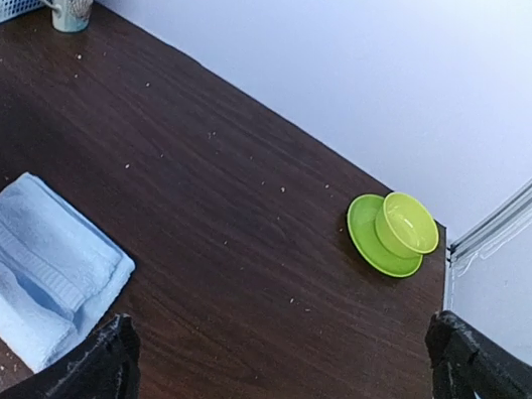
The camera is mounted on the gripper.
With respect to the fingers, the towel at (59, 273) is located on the left.
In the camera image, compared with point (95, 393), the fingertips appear higher.
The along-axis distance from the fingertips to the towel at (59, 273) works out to 13.7 cm.
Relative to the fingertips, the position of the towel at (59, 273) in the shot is higher.
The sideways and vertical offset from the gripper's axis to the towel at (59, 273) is 21.1 cm left and 12.3 cm down.
